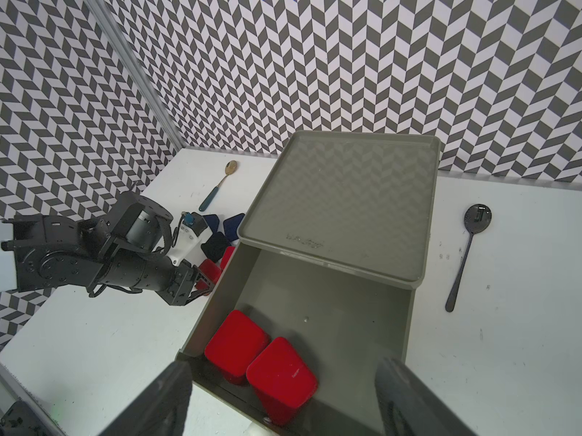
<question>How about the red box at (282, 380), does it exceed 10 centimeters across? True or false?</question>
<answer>False</answer>
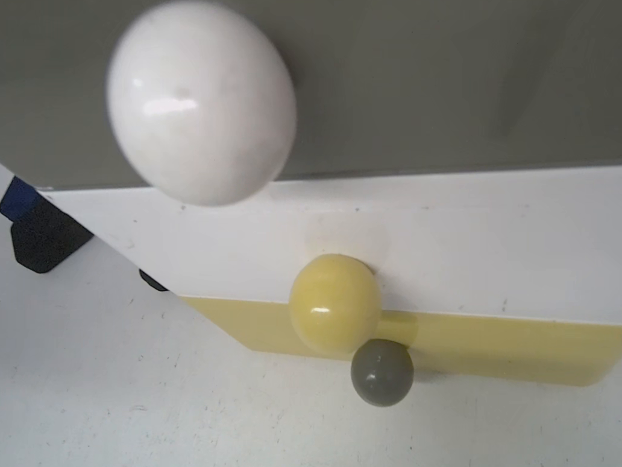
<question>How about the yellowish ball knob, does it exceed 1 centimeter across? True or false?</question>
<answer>True</answer>
